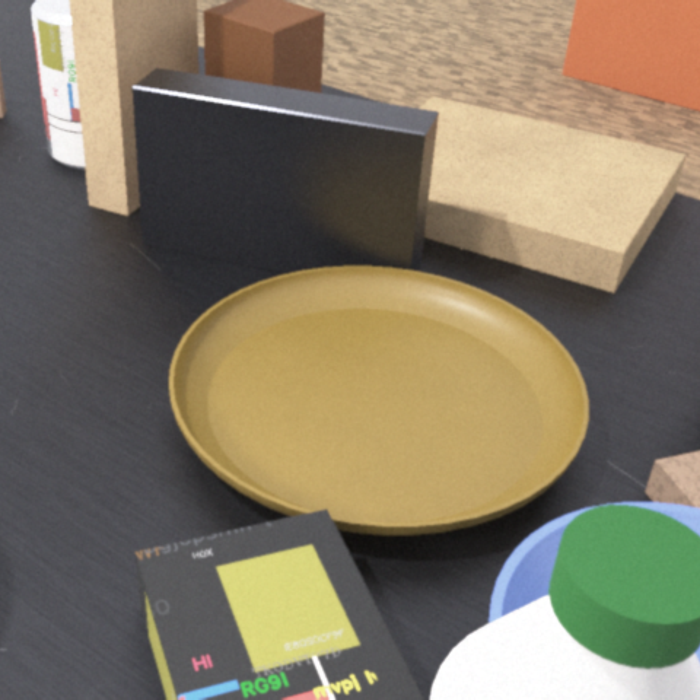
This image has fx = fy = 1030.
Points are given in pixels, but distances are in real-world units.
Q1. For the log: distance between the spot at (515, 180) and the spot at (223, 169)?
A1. 8 in

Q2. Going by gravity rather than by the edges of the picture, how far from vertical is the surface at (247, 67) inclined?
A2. 0 degrees

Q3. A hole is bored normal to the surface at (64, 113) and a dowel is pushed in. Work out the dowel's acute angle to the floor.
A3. 0 degrees

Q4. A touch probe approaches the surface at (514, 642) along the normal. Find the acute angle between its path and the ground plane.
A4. 29 degrees

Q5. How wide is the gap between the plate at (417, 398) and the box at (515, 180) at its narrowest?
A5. 3 in

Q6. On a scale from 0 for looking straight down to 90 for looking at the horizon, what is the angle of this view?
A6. 54 degrees

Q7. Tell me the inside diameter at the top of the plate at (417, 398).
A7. 8 in

